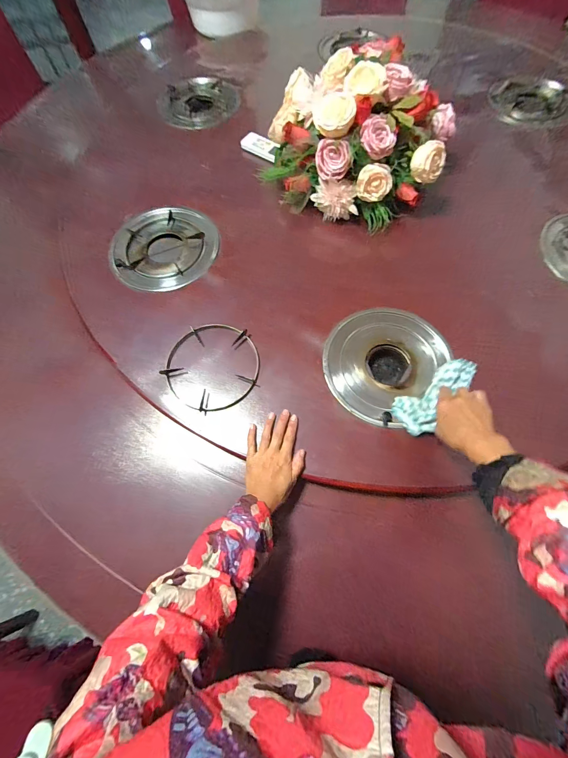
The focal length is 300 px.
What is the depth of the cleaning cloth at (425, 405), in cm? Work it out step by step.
Endpoints: (467, 359), (409, 434)
True span ≈ 17.7 cm
Span in the image = √((467 - 409)² + (434 - 359)²) = 95 px
Depth = focal length × true span / span in the image = 300 × 17.7 / 95 = 55.9 cm
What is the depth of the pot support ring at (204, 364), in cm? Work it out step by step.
Endpoints: (159, 370), (260, 370)
True span ≈ 20.5 cm
Span in the image = 260 - 159 = 101 px
Depth = focal length × true span / span in the image = 300 × 20.5 / 101 = 60.9 cm
